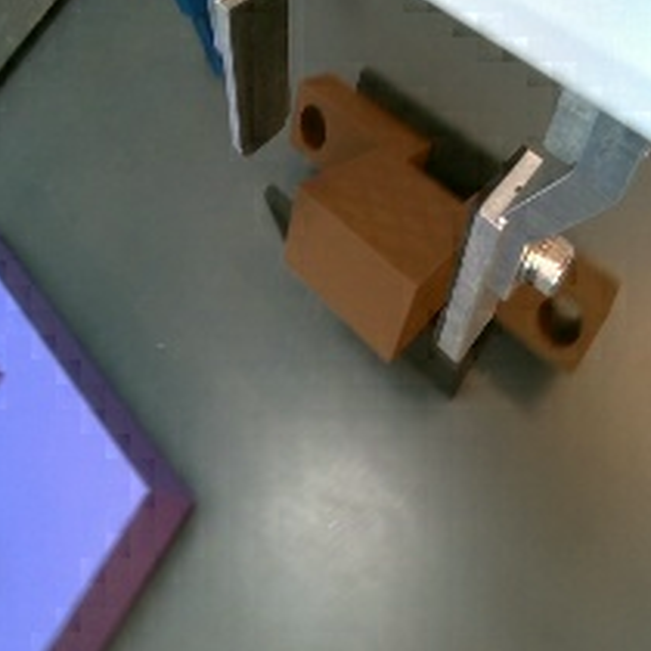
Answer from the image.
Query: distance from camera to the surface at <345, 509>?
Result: 25.5 cm
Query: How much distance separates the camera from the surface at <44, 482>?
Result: 23.1 cm
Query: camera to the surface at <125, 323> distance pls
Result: 30.8 cm
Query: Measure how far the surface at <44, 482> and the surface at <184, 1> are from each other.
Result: 22.1 cm
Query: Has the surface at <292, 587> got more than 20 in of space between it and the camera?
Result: No
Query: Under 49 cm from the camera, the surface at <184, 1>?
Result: Yes
